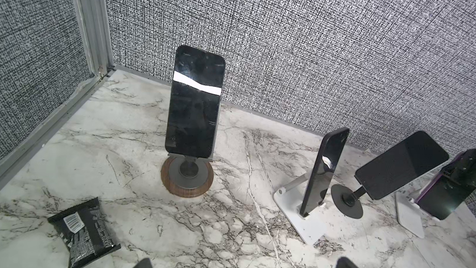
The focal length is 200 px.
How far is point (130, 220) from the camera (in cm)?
29.0
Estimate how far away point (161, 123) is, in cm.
42.2
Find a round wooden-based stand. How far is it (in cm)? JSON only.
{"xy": [187, 177], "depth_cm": 35.2}
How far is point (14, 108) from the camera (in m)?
0.332
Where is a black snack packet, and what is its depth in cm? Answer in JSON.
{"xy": [83, 235], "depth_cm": 24.0}
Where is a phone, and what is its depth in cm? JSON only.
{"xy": [193, 103], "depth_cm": 29.5}
